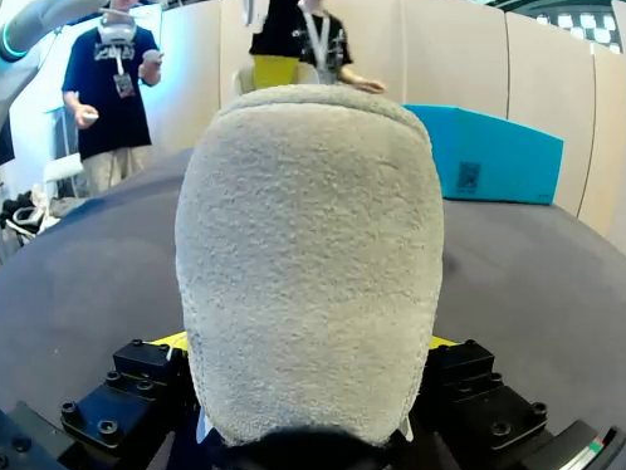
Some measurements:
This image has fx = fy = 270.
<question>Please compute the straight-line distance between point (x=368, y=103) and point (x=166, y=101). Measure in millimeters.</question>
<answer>Approximately 2119 millimeters.</answer>
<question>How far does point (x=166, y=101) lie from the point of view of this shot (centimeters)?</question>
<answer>Approximately 158.0 centimeters.</answer>
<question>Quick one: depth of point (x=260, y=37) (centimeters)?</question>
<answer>Approximately 16.0 centimeters.</answer>
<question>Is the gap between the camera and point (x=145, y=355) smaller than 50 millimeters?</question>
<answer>No.</answer>
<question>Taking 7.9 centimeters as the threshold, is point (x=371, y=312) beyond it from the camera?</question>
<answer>No.</answer>
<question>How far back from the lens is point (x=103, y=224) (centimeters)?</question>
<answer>Approximately 28.1 centimeters.</answer>
